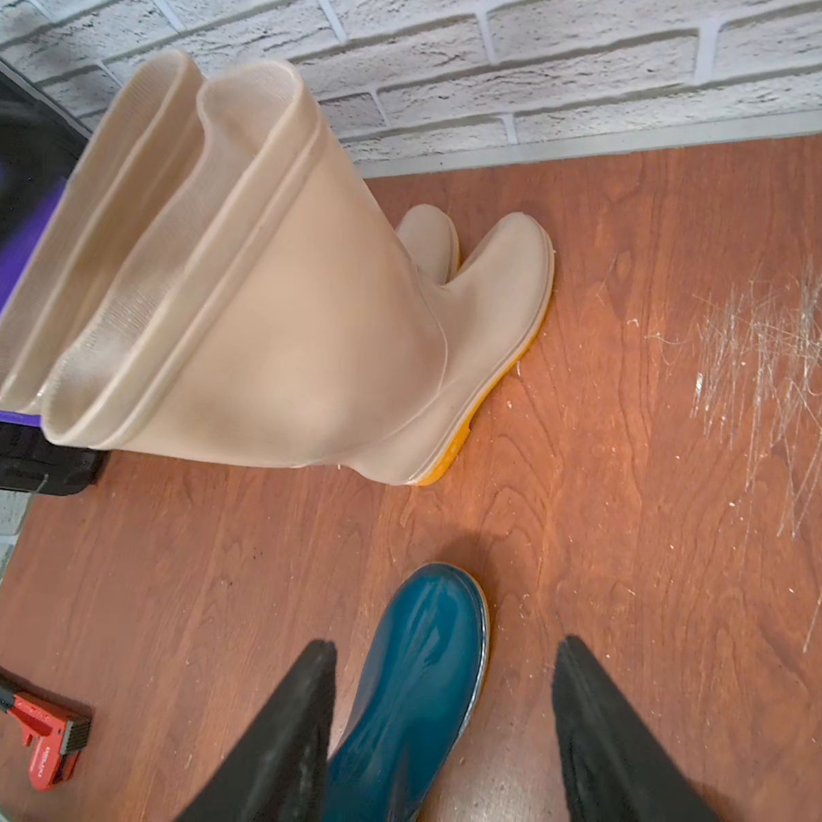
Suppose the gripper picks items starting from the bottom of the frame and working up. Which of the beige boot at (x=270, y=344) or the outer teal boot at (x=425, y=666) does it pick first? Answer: the outer teal boot
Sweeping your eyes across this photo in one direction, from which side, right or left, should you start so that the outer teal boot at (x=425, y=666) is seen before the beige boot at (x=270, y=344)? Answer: right
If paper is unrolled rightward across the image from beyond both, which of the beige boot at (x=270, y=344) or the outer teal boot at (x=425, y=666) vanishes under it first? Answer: the beige boot
